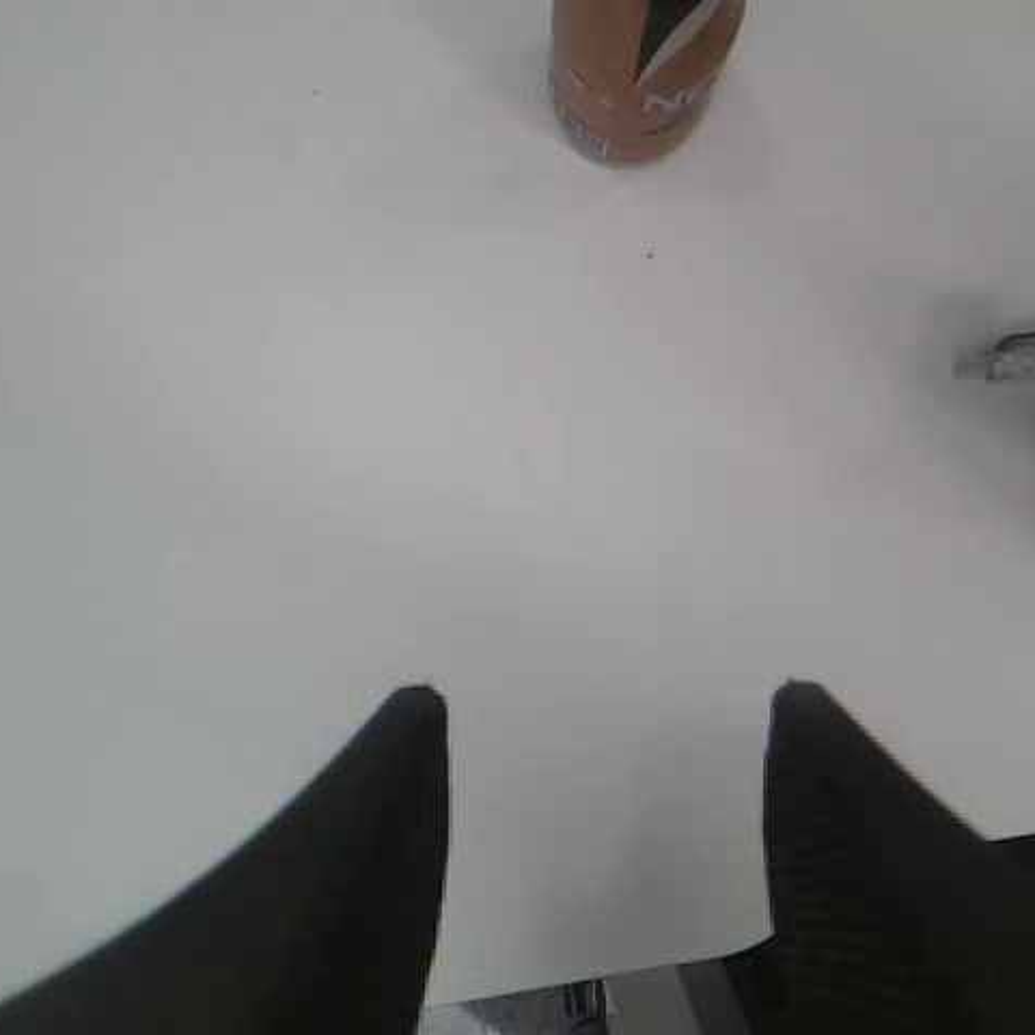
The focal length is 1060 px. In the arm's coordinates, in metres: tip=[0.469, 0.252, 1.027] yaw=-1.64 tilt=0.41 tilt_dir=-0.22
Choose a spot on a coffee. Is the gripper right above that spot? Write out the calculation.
Coffee: pixel (643, 89)
Spot straight below the gripper: (553, 594)
Gap right in the image ≈ 0.024 m
Gap up in the image ≈ 0.154 m
Image right, in the arm's axes = (cos(yaw), sin(yaw)) = (cos(-1.64), sin(-1.64)) = (-0.069, -0.998)
Image up, in the arm's axes = (-sin(yaw), cos(yaw)) = (0.998, -0.069)
Move = gap right × image right + gap up × image up = 0.024 × (-0.069, -0.998) + 0.154 × (0.998, -0.069) = (0.152, -0.035) m
Goal = tip + move = (0.469, 0.252) + (0.152, -0.035) = (0.621, 0.217) m
Distance to move = √(0.152² + (-0.035)²) = 0.156 m
Lined up (within 0.02 m)? 0.156 ≥ 0.02, so no
